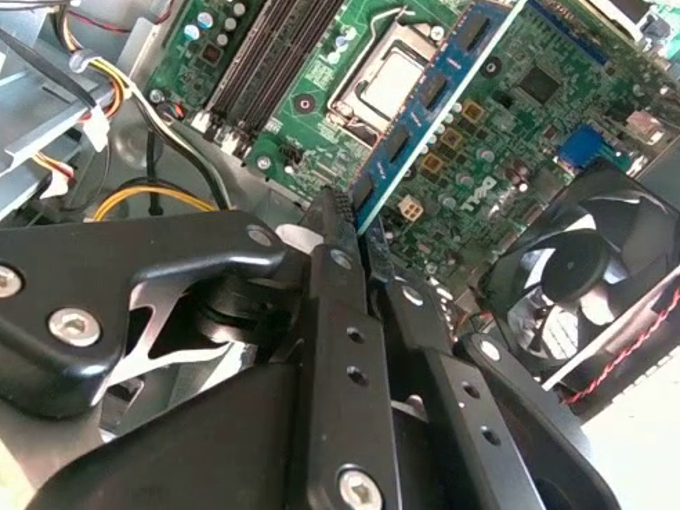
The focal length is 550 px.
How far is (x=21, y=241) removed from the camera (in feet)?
0.264

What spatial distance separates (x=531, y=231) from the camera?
1.005 feet

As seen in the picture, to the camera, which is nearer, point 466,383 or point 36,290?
point 36,290

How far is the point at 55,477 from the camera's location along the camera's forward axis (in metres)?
0.059

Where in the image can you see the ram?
(440,86)

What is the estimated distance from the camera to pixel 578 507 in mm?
97

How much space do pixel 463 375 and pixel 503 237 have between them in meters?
0.279

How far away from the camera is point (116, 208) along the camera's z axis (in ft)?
1.153

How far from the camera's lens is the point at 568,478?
3.93 inches

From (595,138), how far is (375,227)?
22.4 centimetres

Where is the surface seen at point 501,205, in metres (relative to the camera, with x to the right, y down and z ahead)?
(0.101, -0.031, 0.354)

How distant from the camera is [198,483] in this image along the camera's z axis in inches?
2.53

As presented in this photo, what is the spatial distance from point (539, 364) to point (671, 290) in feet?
0.204

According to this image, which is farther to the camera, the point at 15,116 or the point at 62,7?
the point at 62,7

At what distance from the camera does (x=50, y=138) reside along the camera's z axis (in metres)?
0.215

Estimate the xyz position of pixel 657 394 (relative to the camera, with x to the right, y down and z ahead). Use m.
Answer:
(0.125, 0.055, 0.223)

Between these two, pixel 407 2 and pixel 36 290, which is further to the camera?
pixel 407 2

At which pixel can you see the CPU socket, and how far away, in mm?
(391, 72), 304 mm

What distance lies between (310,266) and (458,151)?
23.3 cm

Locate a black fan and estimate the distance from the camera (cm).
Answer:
(593, 268), 25.0 cm
